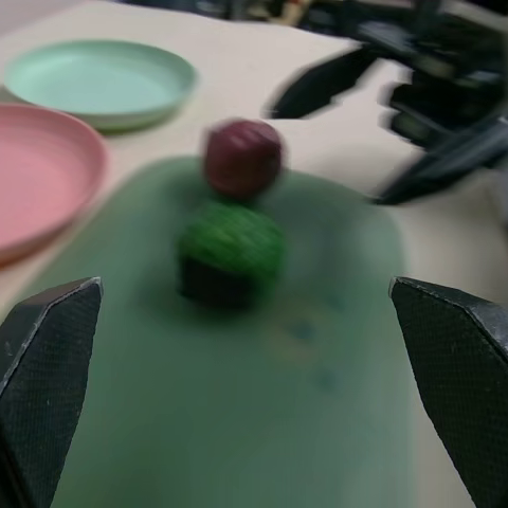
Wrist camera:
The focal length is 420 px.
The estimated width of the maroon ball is 5.3 centimetres.
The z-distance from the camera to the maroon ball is 27.2 centimetres.
